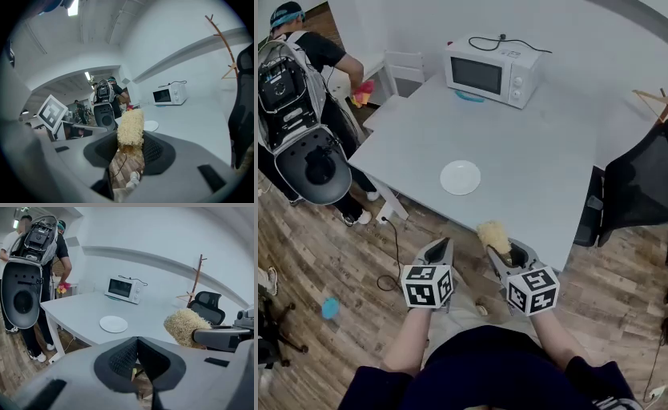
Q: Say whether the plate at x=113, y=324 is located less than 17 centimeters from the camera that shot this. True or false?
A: false
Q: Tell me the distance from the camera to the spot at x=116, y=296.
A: approximately 86.3 centimeters
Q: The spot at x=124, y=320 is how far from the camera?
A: approximately 45.2 centimeters
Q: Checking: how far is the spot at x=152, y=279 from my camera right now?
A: approximately 113.1 centimeters
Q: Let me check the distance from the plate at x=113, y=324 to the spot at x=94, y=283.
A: approximately 93.1 centimeters
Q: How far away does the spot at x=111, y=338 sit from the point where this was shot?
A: approximately 32.0 centimeters
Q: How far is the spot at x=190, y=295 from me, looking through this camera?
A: approximately 87.4 centimeters
